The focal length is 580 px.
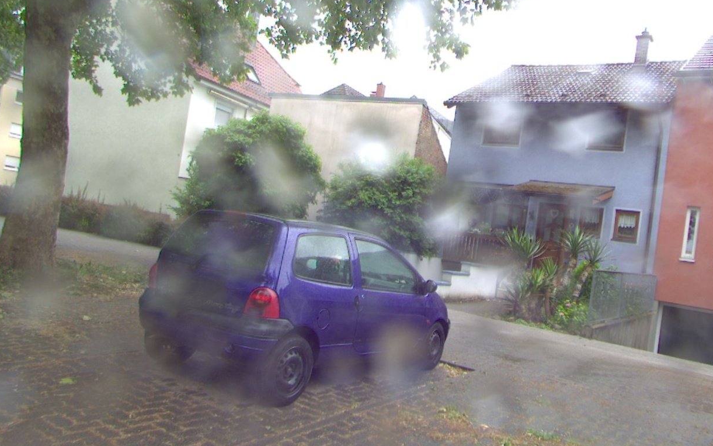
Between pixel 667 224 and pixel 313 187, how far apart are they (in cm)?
1076

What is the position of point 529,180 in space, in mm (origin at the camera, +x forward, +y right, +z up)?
(17630, 5452, 1284)

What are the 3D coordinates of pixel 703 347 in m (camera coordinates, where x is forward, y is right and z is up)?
(14.44, 9.32, -3.22)

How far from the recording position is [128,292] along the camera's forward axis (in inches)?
342

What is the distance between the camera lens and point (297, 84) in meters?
36.6

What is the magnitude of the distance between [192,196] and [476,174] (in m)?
10.5

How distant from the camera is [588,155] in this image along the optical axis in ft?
54.1

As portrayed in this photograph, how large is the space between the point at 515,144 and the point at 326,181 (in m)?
7.97

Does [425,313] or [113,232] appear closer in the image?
[425,313]

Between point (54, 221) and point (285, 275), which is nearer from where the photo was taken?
point (285, 275)

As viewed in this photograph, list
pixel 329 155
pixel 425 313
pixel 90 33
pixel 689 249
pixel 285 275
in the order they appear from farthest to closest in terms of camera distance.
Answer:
pixel 329 155 > pixel 689 249 > pixel 90 33 > pixel 425 313 > pixel 285 275

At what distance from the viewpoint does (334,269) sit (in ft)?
16.7

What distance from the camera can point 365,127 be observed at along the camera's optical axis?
2225 cm

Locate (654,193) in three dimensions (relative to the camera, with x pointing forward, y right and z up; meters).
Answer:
(15.14, 8.27, 0.79)

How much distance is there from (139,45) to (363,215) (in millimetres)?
7771

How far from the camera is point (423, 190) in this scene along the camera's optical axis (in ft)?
58.4

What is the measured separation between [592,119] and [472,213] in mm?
5235

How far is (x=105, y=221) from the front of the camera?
18.6 metres

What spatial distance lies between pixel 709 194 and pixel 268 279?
14.2m

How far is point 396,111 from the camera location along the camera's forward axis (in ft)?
70.8

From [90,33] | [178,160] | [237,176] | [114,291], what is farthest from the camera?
[178,160]

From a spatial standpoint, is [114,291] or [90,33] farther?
[90,33]

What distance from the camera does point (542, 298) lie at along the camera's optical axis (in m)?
11.9
